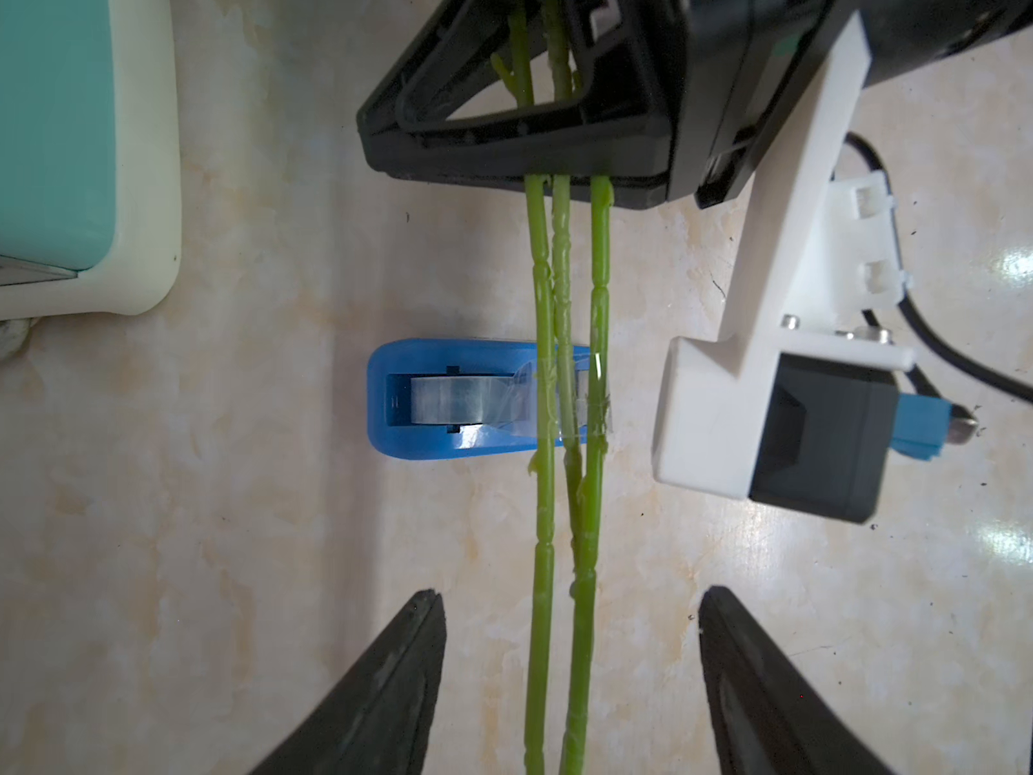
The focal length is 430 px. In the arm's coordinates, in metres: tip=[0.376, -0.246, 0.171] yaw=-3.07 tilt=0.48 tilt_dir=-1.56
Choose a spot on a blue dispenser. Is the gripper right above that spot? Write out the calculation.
Blue dispenser: at (411, 402)
Going straight down, the gripper lands at: (559, 466)
Gap right in the image ≈ -0.068 m
Gap up in the image ≈ 0.039 m
Image right, in the arm's axes = (cos(yaw), sin(yaw)) = (cos(-3.07), sin(-3.07)) = (-0.997, -0.072)
Image up, in the arm's axes = (-sin(yaw), cos(yaw)) = (0.072, -0.997)
Move = gap right × image right + gap up × image up = -0.068 × (-0.997, -0.072) + 0.039 × (0.072, -0.997) = (0.071, -0.034) m
Goal = tip + move = (0.376, -0.246) + (0.071, -0.034) = (0.447, -0.280) m
Length of the move = √(0.071² + (-0.034)²) = 0.079 m
Lined up (within 0.02 m)? 0.079 ≥ 0.02, so no
